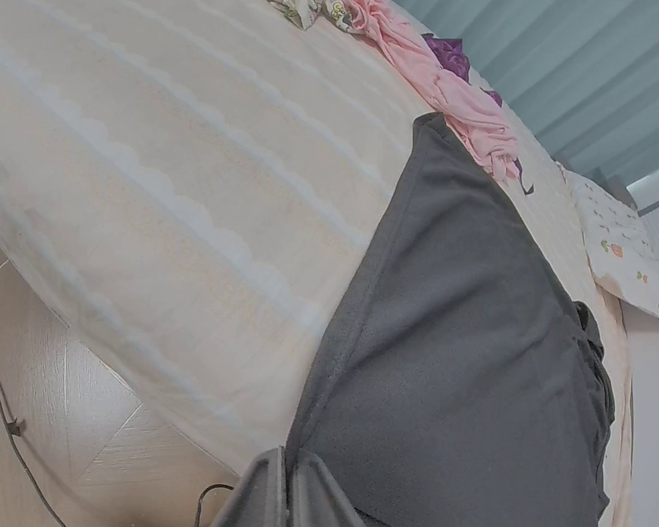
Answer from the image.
depth to the spot at column 176, row 351 ... 5.0 inches
the spot at column 257, row 88 depth value ... 9.2 inches
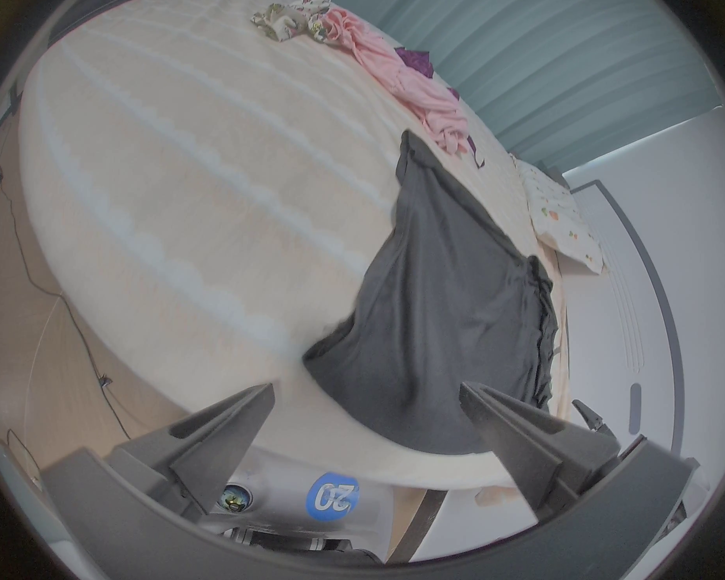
depth to the spot at column 203, row 349 ... 3.6 inches
the spot at column 404, row 235 depth value ... 7.2 inches
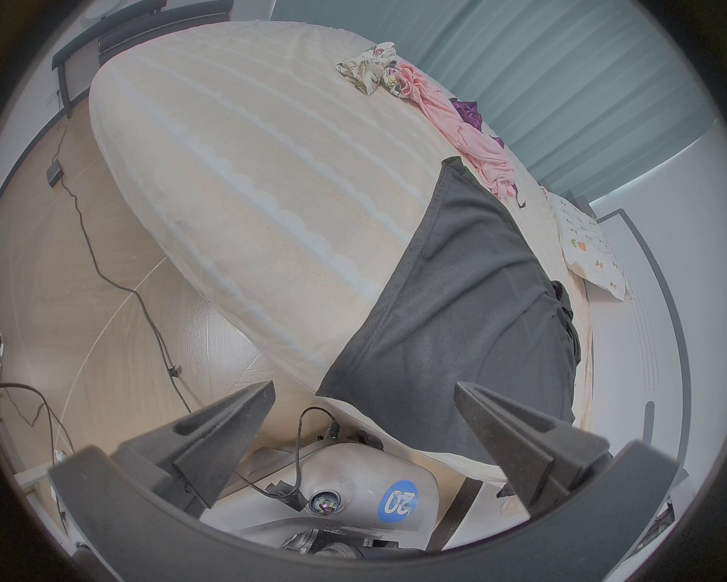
depth to the spot at column 439, row 213 ... 9.1 inches
the spot at column 291, row 138 depth value ... 6.9 inches
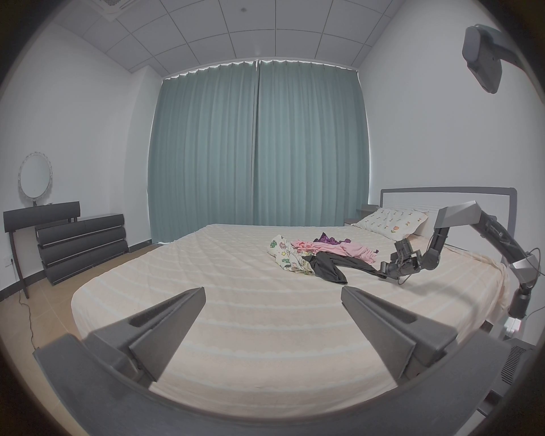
depth to the spot at column 209, row 160 ... 70.9 inches
the spot at column 256, row 186 depth value ... 72.7 inches
